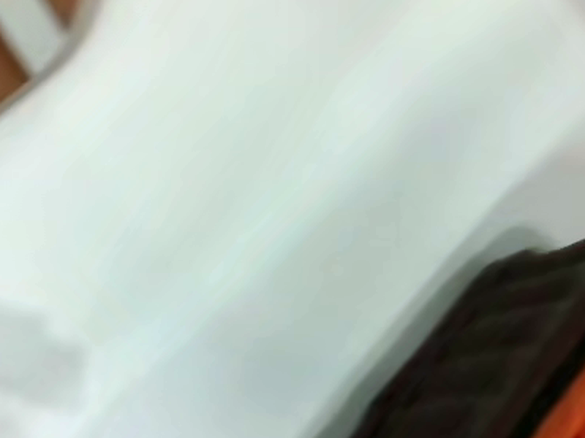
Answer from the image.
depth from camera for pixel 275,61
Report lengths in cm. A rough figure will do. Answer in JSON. {"answer_cm": 32}
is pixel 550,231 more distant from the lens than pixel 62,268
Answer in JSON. {"answer": true}
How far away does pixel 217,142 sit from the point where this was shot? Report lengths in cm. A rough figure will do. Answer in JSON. {"answer_cm": 31}
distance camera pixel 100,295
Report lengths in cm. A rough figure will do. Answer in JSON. {"answer_cm": 28}
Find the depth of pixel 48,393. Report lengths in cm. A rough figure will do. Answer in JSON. {"answer_cm": 27}
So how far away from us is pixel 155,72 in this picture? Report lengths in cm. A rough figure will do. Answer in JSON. {"answer_cm": 30}
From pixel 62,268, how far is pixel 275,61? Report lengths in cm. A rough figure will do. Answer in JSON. {"answer_cm": 11}
